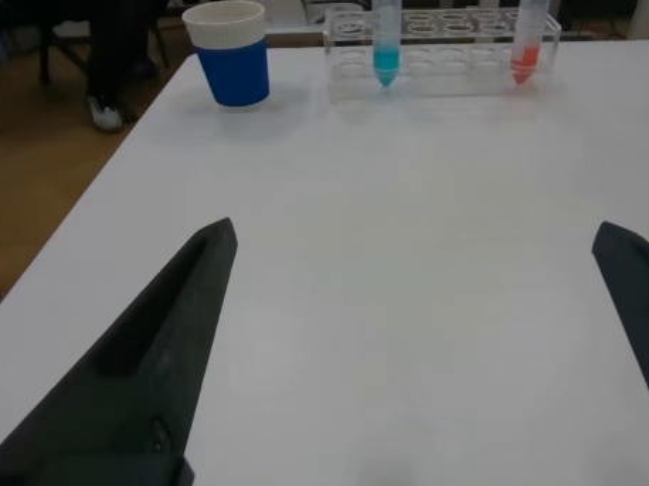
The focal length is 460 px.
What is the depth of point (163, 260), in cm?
32.2
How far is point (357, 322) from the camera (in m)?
0.280
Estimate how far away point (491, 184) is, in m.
0.381
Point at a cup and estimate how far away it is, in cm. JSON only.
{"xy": [234, 57], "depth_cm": 43.4}
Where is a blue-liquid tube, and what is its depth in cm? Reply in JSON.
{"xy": [384, 57], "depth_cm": 46.8}
